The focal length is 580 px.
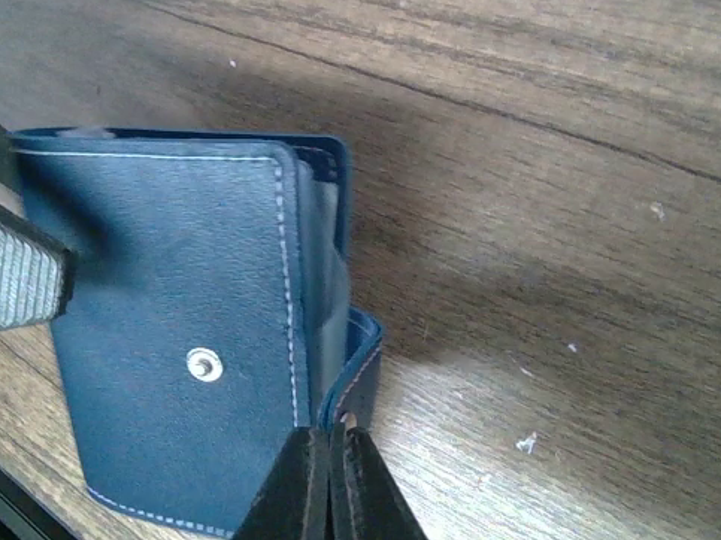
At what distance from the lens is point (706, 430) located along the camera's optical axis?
5.19 inches

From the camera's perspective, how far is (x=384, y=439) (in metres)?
0.158

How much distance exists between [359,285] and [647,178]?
0.247 feet

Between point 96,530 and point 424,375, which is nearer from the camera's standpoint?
point 424,375

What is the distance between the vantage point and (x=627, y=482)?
13.7cm

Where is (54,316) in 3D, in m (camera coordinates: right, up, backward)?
(-0.064, -0.010, -0.117)

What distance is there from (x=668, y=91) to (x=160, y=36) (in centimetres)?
15.6

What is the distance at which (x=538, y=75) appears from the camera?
148 mm

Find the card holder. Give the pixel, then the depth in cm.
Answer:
(182, 343), 13.1 cm

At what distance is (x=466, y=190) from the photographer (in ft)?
0.502

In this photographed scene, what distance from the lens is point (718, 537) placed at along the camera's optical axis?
130 mm

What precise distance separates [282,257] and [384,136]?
0.061m

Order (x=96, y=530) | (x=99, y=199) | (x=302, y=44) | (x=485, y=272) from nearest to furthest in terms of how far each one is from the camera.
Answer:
1. (x=99, y=199)
2. (x=485, y=272)
3. (x=302, y=44)
4. (x=96, y=530)

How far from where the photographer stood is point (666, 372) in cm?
13.5

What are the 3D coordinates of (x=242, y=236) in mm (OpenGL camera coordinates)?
(-24, 7, -118)

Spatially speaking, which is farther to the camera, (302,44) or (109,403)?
(302,44)

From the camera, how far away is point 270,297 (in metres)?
0.120

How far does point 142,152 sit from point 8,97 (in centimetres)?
14.7
